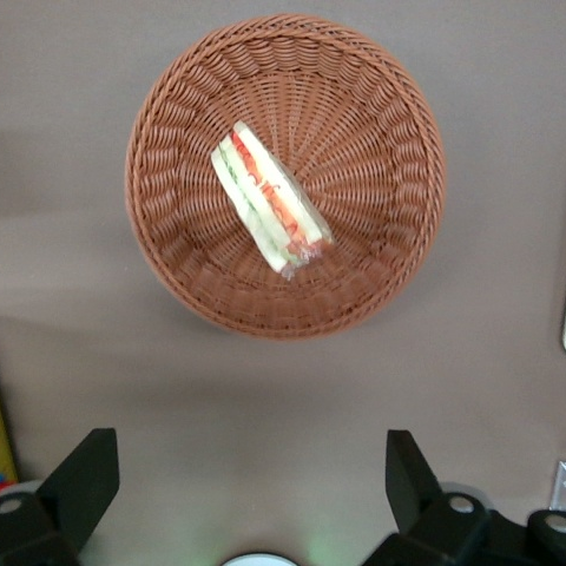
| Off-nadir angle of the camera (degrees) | 18 deg |
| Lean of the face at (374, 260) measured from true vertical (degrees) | 36 deg |
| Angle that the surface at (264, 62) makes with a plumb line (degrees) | 26 deg |
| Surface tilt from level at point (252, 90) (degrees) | 3 deg |
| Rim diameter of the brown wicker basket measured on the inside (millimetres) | 274 mm |
